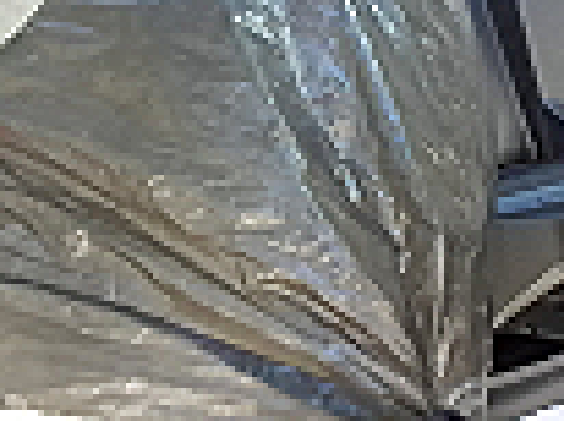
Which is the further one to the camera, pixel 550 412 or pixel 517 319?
pixel 550 412

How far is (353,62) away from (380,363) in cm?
9.2

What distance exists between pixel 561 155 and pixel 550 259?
25.0cm

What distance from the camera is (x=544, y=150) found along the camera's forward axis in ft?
1.423

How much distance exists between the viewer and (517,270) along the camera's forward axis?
22.9 cm

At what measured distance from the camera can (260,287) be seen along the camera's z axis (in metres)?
0.138

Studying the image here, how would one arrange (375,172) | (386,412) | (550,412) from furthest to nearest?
1. (550,412)
2. (375,172)
3. (386,412)

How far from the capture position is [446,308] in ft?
0.462

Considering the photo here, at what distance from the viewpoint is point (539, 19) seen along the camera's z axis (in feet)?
1.423

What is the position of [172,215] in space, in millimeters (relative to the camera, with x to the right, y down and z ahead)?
(-31, 2, 149)

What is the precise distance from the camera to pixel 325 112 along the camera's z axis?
0.152m

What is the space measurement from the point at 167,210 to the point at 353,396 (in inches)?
2.92

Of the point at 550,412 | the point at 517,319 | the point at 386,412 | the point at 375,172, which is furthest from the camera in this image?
the point at 550,412

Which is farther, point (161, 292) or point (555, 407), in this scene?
point (555, 407)

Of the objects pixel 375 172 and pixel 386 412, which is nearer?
pixel 386 412

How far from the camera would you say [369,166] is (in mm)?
147

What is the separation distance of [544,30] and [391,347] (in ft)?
1.384

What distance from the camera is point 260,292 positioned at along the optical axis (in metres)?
0.138

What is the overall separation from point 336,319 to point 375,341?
0.039ft

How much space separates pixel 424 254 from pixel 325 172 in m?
0.038

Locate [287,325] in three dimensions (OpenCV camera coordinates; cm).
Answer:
(0.2, 3.1, 13.4)

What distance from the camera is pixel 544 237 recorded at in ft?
0.711

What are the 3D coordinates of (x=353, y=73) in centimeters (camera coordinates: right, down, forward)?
(2.3, -4.4, 15.5)
